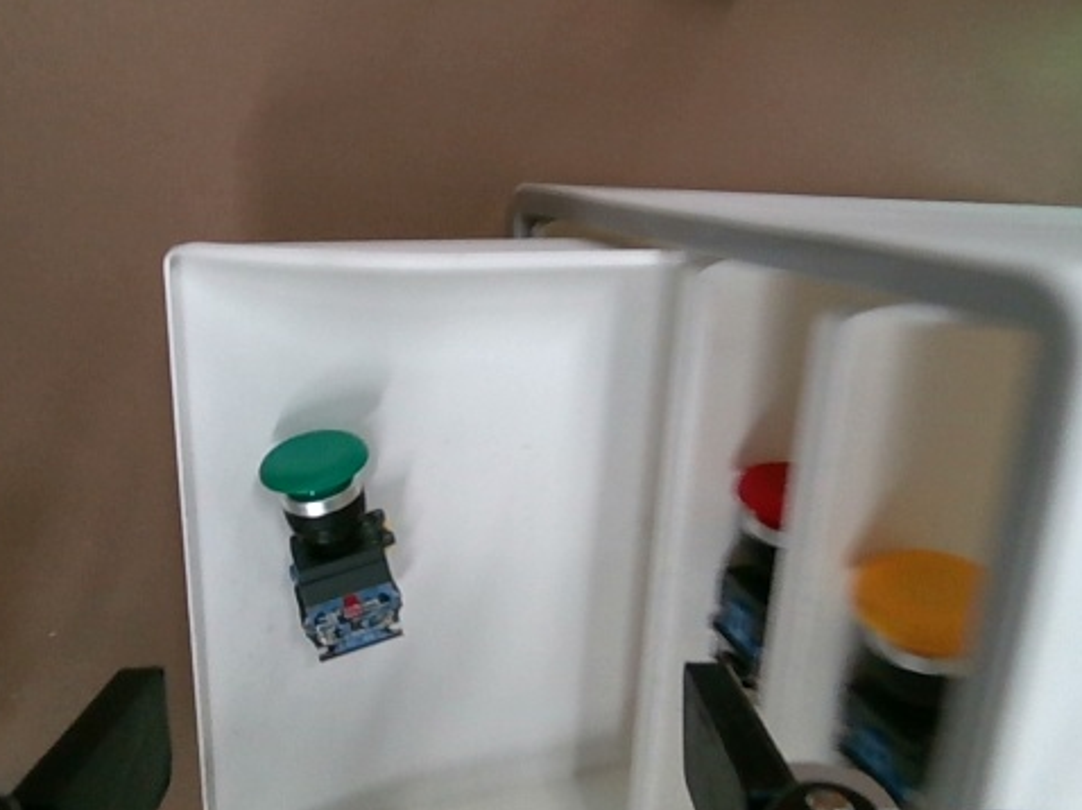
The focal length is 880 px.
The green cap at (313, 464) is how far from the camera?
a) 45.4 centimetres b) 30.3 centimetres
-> b) 30.3 centimetres
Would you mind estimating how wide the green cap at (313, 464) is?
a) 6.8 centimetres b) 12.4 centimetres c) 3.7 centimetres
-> c) 3.7 centimetres
